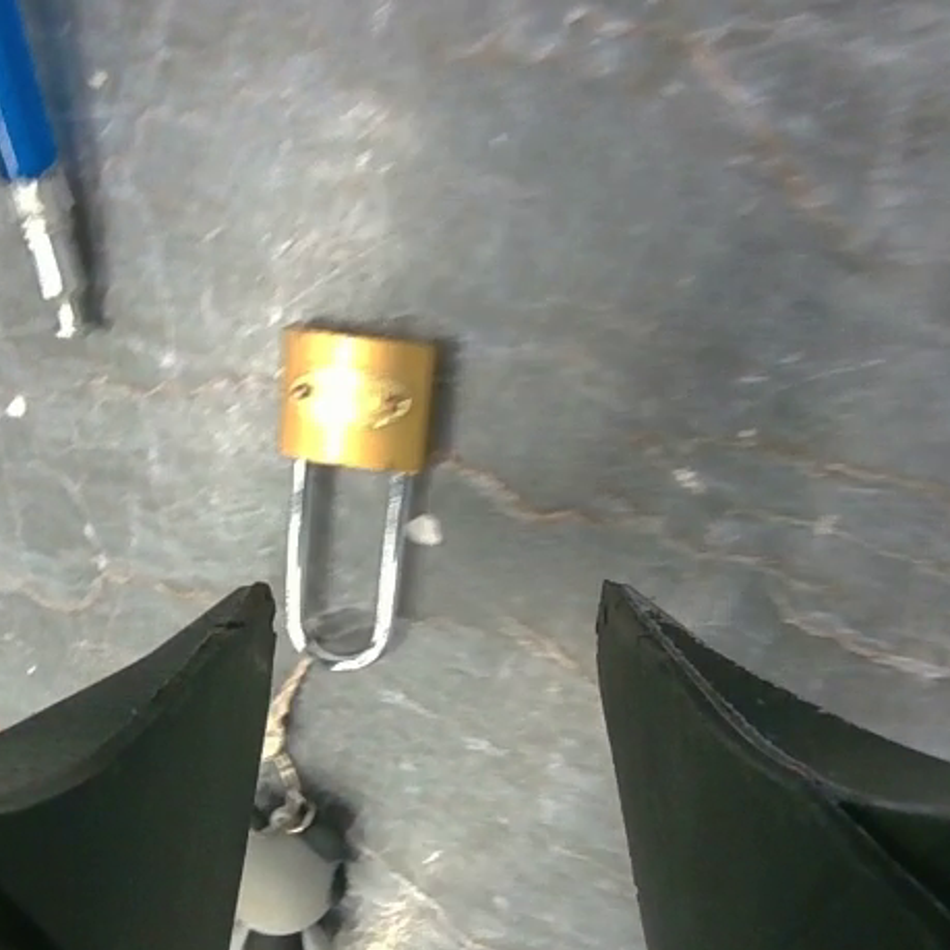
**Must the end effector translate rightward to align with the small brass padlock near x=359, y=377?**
No.

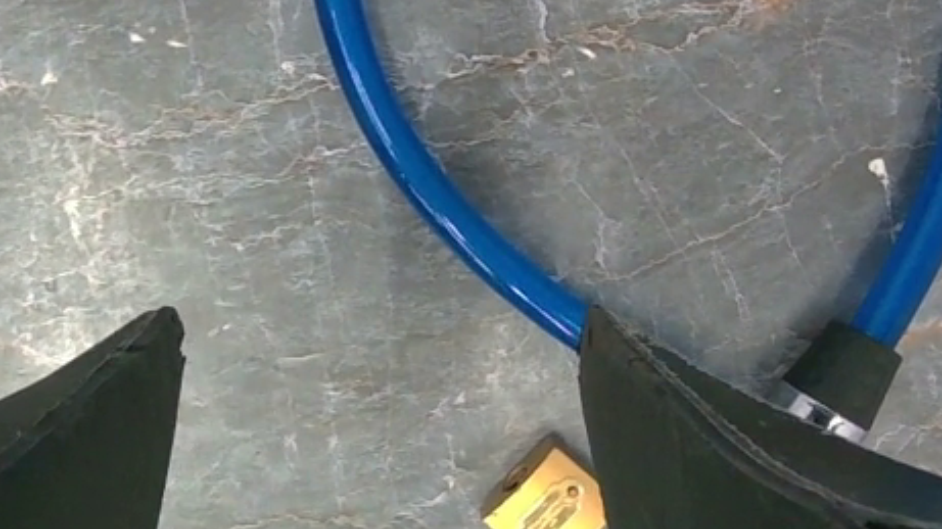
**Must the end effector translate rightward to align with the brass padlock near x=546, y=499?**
Yes.

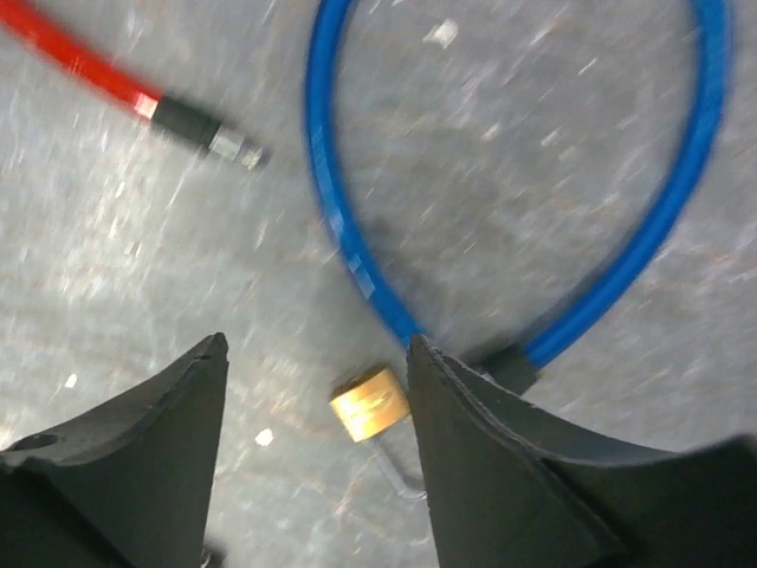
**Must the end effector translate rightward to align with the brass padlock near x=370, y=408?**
Yes.

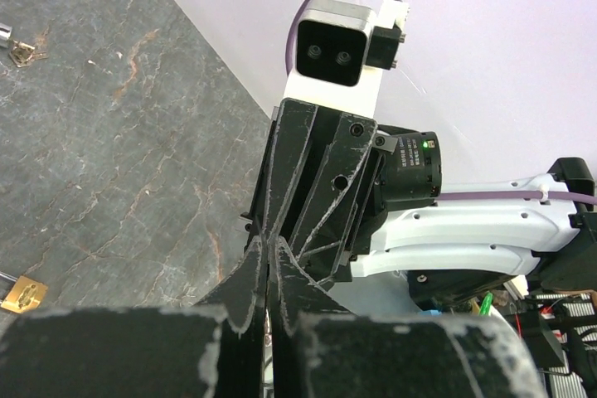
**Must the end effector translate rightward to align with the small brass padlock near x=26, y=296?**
No.

